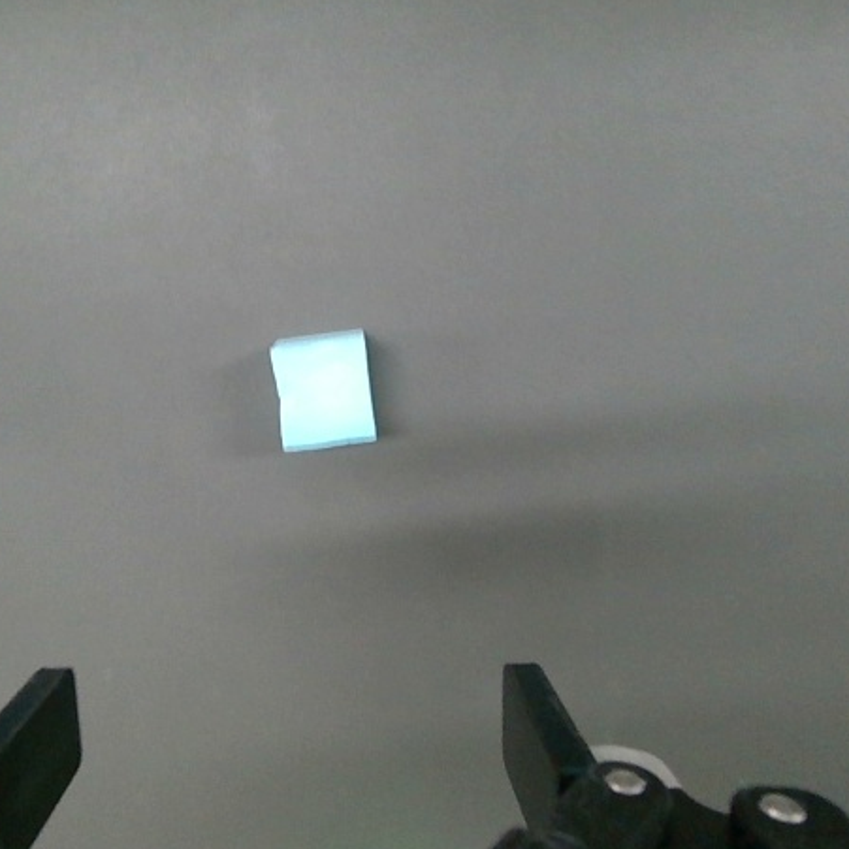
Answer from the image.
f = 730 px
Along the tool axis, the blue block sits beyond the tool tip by 28.9 cm.
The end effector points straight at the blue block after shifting 0.1 cm to the right and 6.6 cm up.
